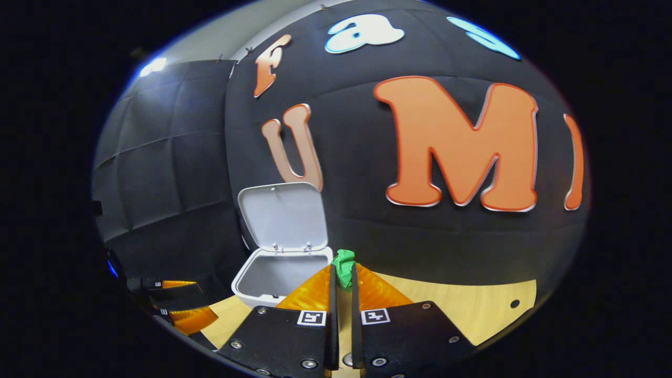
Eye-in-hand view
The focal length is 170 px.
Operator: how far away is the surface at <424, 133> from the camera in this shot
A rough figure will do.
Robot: 287 mm
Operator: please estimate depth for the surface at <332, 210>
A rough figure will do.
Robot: 486 mm
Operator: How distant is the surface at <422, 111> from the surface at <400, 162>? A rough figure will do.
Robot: 137 mm
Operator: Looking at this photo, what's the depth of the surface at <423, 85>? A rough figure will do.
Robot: 240 mm
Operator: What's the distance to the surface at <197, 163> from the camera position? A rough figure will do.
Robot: 561 mm
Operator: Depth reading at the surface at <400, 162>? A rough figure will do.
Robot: 345 mm
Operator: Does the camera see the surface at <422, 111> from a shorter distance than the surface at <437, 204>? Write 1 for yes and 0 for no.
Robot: 1
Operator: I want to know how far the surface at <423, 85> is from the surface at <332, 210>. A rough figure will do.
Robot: 433 mm
